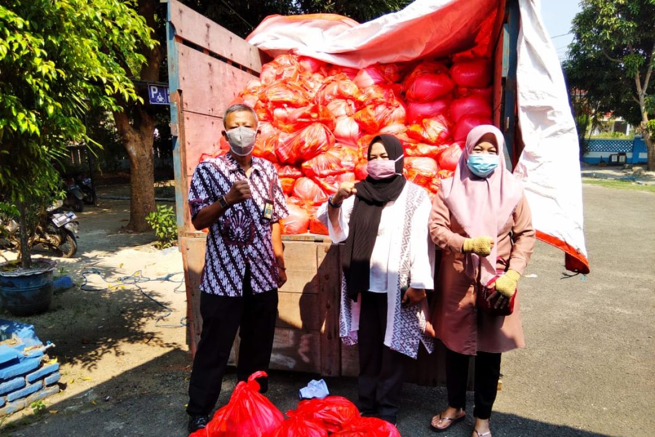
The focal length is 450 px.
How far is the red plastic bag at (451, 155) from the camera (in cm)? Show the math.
Edge pixels: (455, 142), (445, 169)
Real span ≈ 20.8 cm
Span in the image = √((455 − 445)² + (169 − 142)²) = 29 px
Distance from the camera = focal length × real span / span in the image = 450 × 20.8 / 29 = 322.8 cm
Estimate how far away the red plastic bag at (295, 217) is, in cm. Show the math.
Edge pixels: (292, 203), (292, 234)
Real span ≈ 21.6 cm
Span in the image = 234 − 203 = 31 px
Distance from the camera = focal length × real span / span in the image = 450 × 21.6 / 31 = 313.5 cm
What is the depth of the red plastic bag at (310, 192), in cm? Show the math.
Edge pixels: (294, 182), (326, 200)
Real span ≈ 27.0 cm
Span in the image = √((326 − 294)² + (200 − 182)²) = 37 px
Distance from the camera = focal length × real span / span in the image = 450 × 27.0 / 37 = 328.4 cm
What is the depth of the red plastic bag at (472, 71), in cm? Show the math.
Edge pixels: (449, 73), (490, 73)
Real span ≈ 31.0 cm
Span in the image = 490 − 449 = 41 px
Distance from the camera = focal length × real span / span in the image = 450 × 31.0 / 41 = 340.2 cm
